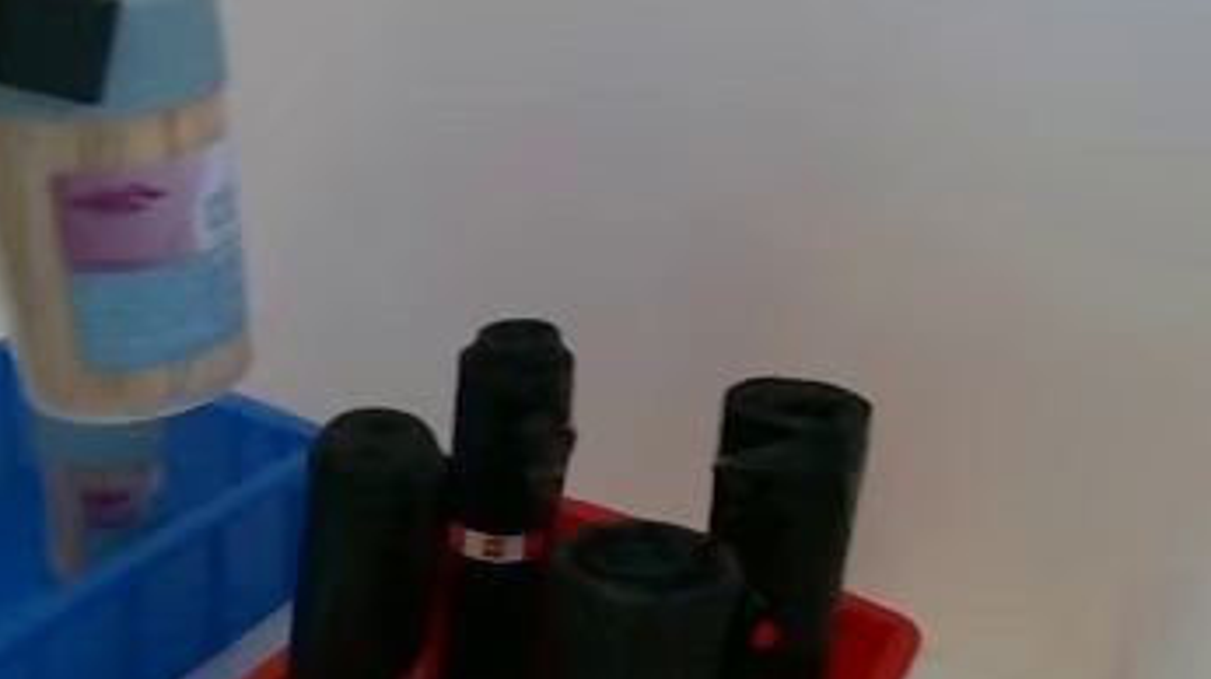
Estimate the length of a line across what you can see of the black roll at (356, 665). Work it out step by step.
True size ≈ 3.5 cm
Opposite edges: (293, 662), (419, 669)
Size in the image = √((419 - 293)² + (669 - 662)²) = 126 px
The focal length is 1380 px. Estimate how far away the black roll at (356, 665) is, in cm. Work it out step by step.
Distance from the camera = focal length × true size / size in the image = 1380 × 3.5 / 126 = 38.3 cm
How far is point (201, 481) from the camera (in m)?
0.596
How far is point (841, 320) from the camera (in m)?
0.576
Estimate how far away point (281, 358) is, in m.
0.734
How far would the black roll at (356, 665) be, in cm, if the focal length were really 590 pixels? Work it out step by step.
Distance from the camera = focal length × true size / size in the image = 590 × 3.5 / 126 = 16.4 cm
